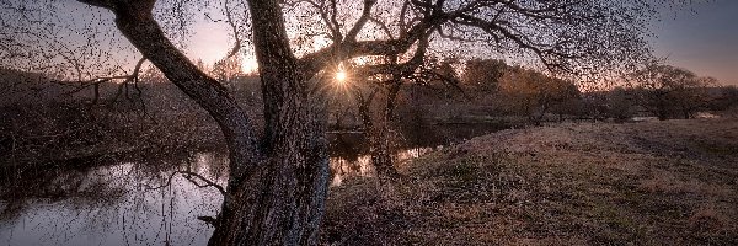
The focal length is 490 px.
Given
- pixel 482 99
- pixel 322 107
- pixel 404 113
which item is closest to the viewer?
pixel 322 107

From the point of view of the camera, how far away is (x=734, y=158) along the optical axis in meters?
17.9

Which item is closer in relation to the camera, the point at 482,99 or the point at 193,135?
the point at 193,135

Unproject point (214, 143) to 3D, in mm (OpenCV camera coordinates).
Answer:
(-8185, 1076, 26125)

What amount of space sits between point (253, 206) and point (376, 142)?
28.5 feet

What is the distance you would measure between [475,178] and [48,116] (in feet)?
53.5

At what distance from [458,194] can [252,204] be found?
6.85m

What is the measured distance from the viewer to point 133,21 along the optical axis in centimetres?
474

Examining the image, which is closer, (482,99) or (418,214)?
(418,214)

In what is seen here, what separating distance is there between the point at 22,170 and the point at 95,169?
9.95 ft

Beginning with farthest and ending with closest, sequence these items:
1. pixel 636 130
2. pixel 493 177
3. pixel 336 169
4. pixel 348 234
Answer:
pixel 636 130, pixel 336 169, pixel 493 177, pixel 348 234

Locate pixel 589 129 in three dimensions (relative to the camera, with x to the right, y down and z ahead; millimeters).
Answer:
(12463, 382, 27812)

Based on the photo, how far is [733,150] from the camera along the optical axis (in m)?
19.7

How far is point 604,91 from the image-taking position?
684 cm

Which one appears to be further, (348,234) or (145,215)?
(145,215)

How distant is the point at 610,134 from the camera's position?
24.9m

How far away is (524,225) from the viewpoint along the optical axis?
830cm

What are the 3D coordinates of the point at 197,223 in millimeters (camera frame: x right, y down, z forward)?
(-4546, 2656, 13055)

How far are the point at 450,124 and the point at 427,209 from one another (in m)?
38.8

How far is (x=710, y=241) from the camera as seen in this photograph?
734 cm

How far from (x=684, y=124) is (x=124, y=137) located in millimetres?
31776

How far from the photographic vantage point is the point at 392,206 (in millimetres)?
10266

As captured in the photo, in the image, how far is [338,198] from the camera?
12820 millimetres
